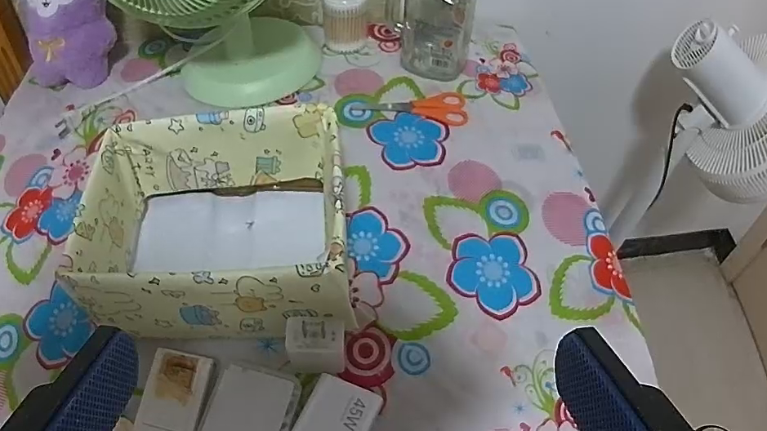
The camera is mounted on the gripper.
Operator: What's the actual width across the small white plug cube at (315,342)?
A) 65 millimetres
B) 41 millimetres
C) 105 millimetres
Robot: B
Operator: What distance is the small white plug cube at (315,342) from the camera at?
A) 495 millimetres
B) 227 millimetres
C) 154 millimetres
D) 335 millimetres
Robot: D
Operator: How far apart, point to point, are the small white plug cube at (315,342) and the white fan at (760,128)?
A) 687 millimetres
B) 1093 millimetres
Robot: A
